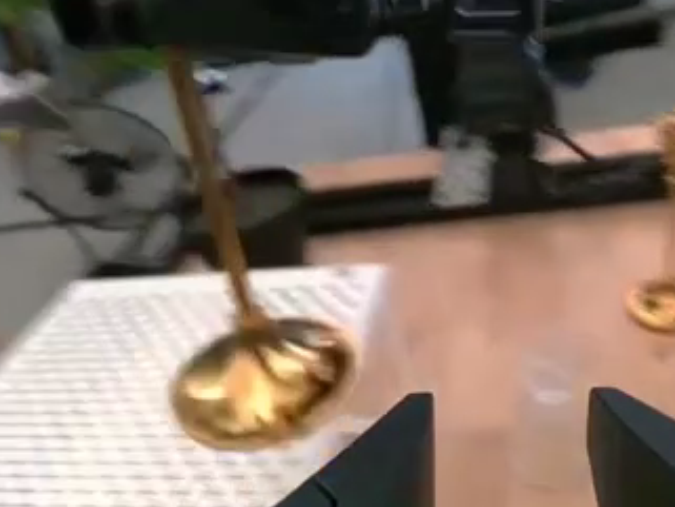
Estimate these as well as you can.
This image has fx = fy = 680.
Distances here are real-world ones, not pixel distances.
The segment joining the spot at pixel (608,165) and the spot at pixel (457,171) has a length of 162 millimeters.
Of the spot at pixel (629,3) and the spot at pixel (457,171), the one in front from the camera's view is the spot at pixel (457,171).
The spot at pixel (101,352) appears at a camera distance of 407 millimeters.
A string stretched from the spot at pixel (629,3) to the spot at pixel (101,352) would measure 885 millimeters.
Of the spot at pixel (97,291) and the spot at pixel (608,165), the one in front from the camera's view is the spot at pixel (97,291).
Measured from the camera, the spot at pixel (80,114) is 2616 millimeters away.
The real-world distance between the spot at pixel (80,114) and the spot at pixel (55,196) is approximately 306 millimeters.
